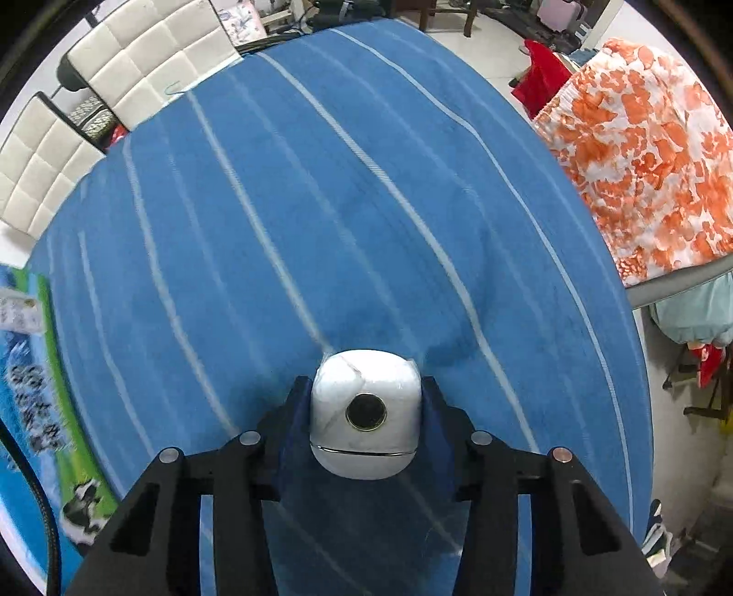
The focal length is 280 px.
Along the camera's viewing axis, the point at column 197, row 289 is 150 mm out.
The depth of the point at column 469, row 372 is 146 mm.
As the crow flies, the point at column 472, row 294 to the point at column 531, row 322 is 43 mm.
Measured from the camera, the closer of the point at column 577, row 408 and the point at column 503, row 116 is the point at column 577, row 408.
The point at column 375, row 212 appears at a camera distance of 153 mm.
